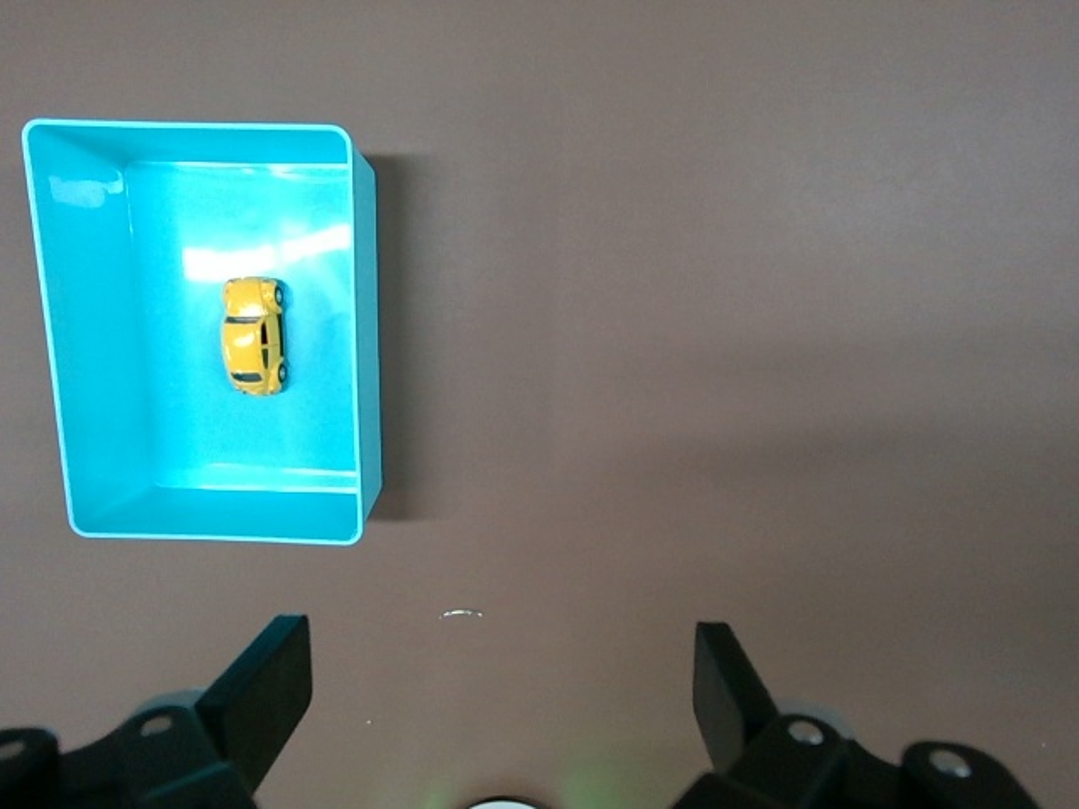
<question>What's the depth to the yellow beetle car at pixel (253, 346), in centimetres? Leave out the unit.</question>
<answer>56.2</answer>
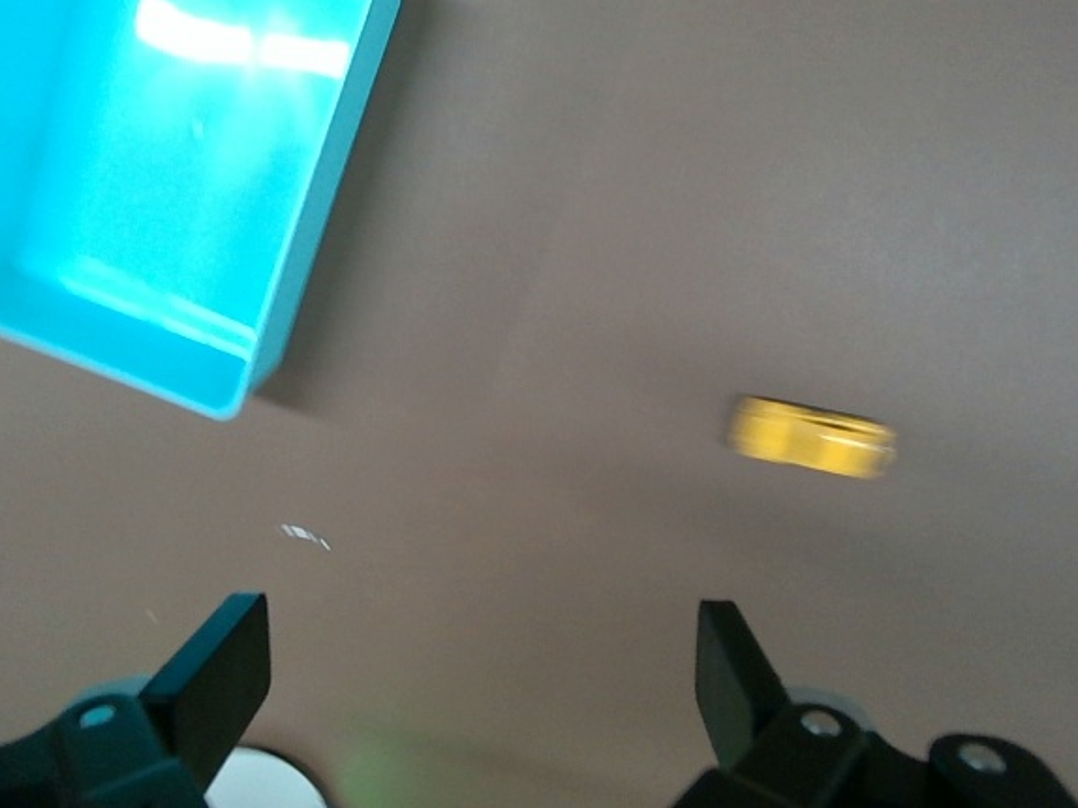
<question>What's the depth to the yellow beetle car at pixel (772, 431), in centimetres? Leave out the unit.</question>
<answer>57.3</answer>
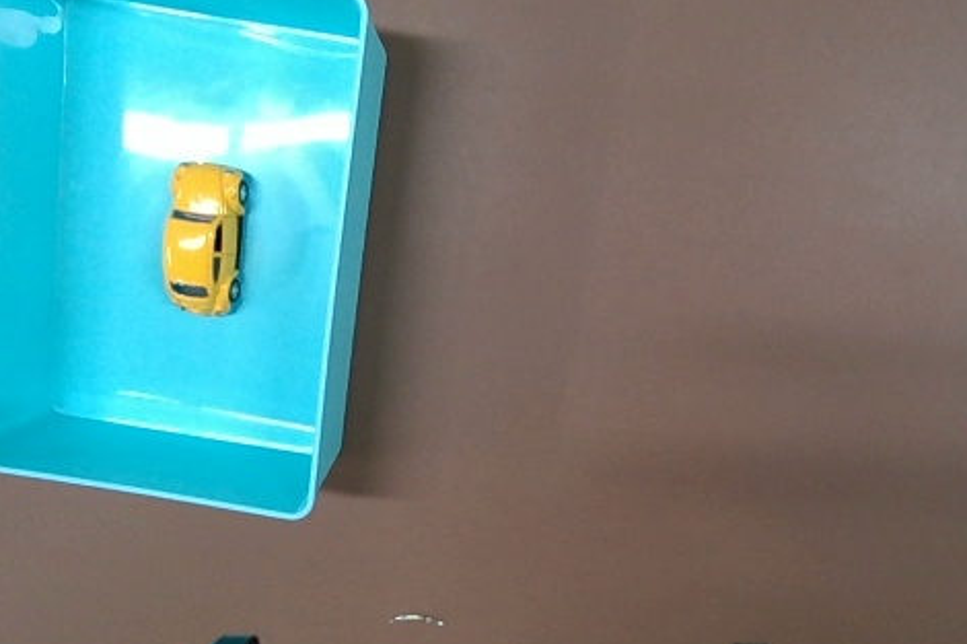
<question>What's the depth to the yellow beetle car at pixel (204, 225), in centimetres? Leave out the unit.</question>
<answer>53.4</answer>
